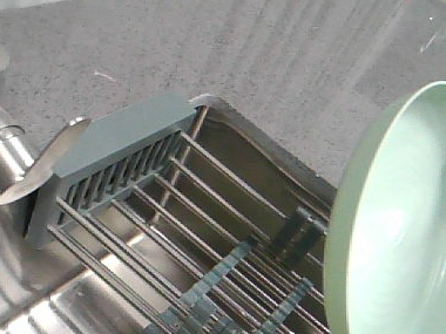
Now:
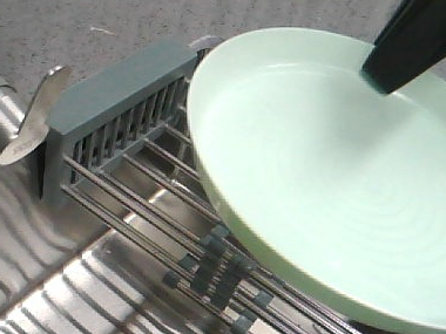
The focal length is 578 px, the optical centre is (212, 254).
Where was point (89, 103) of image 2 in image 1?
[88, 148]
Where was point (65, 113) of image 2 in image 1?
[63, 155]
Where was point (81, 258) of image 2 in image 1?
[49, 299]
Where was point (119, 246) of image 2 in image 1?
[91, 290]
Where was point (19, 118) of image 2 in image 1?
[26, 162]
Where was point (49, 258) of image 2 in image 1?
[18, 297]
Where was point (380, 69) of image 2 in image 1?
moved
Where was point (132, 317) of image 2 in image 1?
out of view
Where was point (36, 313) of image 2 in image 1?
out of view
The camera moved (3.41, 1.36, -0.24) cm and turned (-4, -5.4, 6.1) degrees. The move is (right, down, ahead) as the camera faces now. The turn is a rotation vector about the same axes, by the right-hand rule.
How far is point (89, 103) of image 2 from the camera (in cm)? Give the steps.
In image 1: (88, 148)
Lens distortion: small
Without the rotation = (88, 148) rotated by (4, 5.4, -6.1) degrees = (130, 119)
Disparity in x = 130 − 89 = 41 px
Pixels from centre = 130 − 212 = -82 px
Depth = (focal length × move right − pixels from centre × move ahead) / disparity = (578 × 3.41 − (-82) × (-0.24)) / 41 = (1970.98 − 19.68) / 41 = 1951.3 / 41 = 47.6 cm
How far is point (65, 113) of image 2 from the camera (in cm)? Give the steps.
In image 1: (63, 155)
Lens distortion: small
Without the rotation = (63, 155) rotated by (4, 5.4, -6.1) degrees = (107, 129)
Disparity in x = 107 − 65 = 42 px
Pixels from centre = 107 − 212 = -105 px
Depth = (focal length × move right − pixels from centre × move ahead) / disparity = (578 × 3.41 − (-105) × (-0.24)) / 42 = (1970.98 − 25.2) / 42 = 1945.78 / 42 = 46.3 cm
